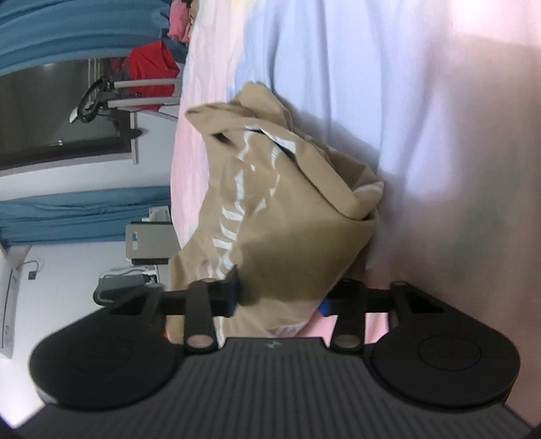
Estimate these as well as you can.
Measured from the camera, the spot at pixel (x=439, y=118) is 0.08 metres away.
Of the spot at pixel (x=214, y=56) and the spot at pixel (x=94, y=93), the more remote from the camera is the spot at pixel (x=94, y=93).
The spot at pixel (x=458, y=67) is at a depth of 0.07 metres.
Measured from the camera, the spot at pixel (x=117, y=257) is 1.80 metres away.
